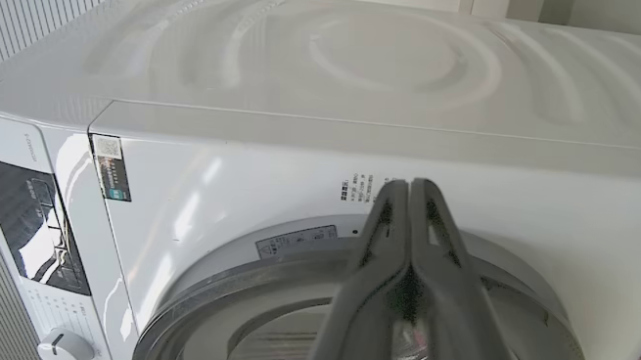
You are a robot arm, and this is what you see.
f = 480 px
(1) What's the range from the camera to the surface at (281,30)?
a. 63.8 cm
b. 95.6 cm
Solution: a. 63.8 cm
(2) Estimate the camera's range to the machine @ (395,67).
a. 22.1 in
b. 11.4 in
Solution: a. 22.1 in
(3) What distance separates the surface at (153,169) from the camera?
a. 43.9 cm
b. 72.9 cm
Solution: a. 43.9 cm
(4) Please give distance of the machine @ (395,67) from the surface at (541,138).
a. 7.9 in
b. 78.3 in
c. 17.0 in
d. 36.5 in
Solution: a. 7.9 in
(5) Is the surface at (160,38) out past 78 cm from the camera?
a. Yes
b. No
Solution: b. No
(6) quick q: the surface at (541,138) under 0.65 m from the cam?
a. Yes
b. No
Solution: a. Yes
